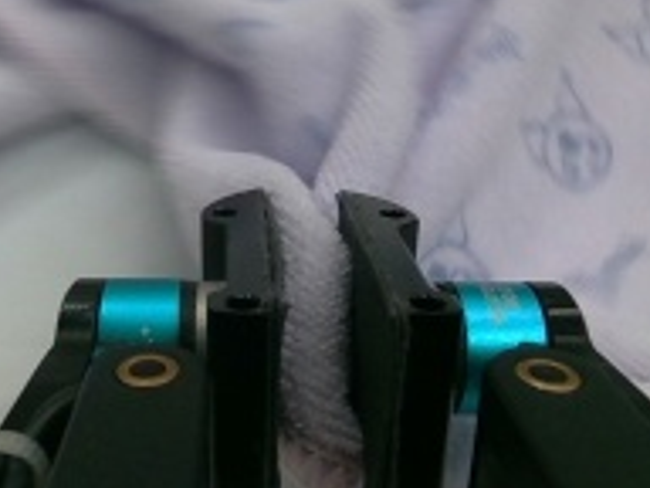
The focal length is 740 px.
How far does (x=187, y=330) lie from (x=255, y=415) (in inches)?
0.46

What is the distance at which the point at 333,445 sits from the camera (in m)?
0.091

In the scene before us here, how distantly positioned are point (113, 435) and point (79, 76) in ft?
0.358

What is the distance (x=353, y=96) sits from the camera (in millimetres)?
150

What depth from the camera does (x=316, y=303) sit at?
96mm

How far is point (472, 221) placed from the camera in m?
0.142

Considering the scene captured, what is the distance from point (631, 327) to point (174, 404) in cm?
9.2

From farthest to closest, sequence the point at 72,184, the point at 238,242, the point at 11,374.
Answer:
1. the point at 72,184
2. the point at 11,374
3. the point at 238,242

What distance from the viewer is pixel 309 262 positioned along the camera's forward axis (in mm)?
96

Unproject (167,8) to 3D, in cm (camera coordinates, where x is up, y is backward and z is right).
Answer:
(5.0, -15.2, -3.4)

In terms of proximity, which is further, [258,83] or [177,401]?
[258,83]

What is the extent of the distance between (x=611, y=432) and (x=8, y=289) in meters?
0.113

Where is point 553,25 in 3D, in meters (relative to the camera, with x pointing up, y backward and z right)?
(0.050, -0.174, 0.052)

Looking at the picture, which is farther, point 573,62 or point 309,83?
point 573,62

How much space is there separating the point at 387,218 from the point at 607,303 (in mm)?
59

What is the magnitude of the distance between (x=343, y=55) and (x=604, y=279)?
67mm

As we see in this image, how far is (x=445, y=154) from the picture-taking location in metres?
0.143

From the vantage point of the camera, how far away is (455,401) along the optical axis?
8.1 cm

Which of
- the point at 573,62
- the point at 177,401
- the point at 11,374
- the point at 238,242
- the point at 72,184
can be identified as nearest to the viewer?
the point at 177,401

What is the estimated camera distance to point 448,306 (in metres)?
0.078

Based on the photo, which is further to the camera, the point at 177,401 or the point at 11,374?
the point at 11,374

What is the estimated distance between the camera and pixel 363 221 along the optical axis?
95 mm

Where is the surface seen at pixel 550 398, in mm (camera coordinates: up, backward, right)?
(-14, -70, 20)
